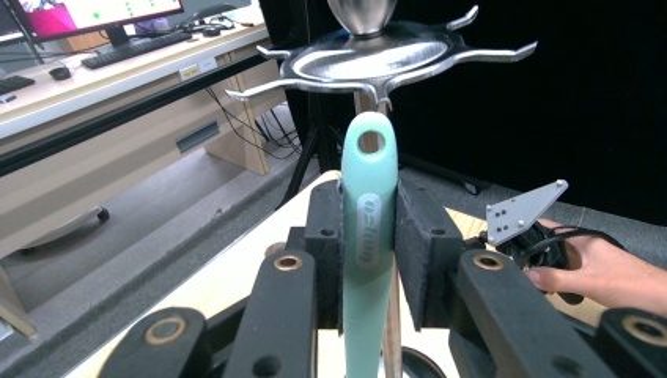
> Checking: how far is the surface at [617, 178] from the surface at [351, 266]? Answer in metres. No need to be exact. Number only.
1.5
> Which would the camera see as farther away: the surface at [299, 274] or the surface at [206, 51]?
surface at [206, 51]
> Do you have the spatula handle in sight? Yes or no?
Yes.
